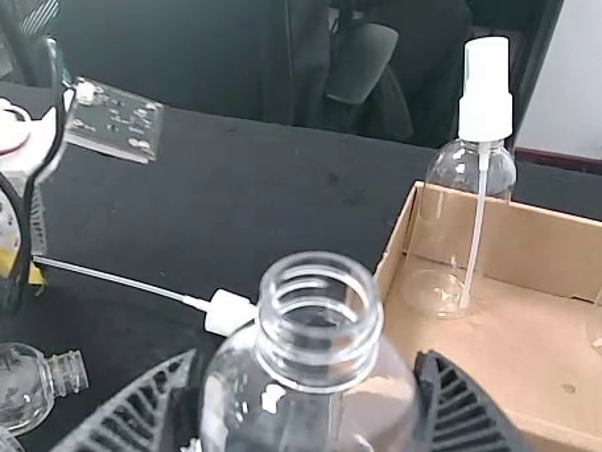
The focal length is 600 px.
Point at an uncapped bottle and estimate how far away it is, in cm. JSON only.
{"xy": [308, 442], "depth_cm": 10.4}
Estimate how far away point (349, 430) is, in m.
0.10
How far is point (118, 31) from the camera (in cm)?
72.8
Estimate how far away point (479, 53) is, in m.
0.26
